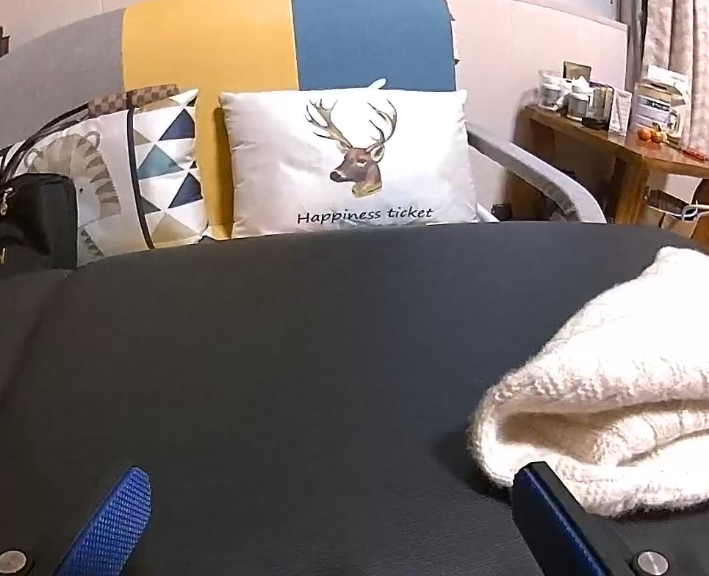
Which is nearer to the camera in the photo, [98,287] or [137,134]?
[98,287]

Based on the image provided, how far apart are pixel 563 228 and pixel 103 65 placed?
956 mm

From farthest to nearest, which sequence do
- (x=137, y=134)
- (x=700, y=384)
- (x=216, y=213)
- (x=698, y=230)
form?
(x=698, y=230)
(x=216, y=213)
(x=137, y=134)
(x=700, y=384)

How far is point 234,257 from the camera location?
0.455 m

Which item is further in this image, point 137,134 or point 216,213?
point 216,213

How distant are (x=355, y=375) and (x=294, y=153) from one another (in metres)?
0.631

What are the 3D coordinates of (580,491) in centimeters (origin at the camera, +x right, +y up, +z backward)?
(12.3, -10.4, -20.1)

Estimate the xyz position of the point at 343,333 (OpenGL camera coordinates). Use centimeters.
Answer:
(-0.9, -3.5, -35.0)

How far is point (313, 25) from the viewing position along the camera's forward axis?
0.891m

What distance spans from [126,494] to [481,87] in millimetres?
1450

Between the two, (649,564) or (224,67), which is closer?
(649,564)

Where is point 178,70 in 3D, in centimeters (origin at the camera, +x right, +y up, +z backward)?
(-36.5, 48.0, -84.3)

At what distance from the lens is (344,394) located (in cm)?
29.5

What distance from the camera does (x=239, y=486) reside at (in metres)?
0.232

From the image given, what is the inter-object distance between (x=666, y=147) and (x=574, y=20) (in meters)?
0.542

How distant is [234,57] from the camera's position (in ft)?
2.841

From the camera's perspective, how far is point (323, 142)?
2.780 feet

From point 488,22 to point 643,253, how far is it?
102.8cm

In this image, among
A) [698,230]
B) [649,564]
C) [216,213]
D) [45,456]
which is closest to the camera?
[649,564]

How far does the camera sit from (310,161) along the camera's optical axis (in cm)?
84.8

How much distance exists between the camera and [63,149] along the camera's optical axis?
74.6cm

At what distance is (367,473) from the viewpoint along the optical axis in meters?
0.242

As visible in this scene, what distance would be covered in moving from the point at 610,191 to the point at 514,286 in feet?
3.730
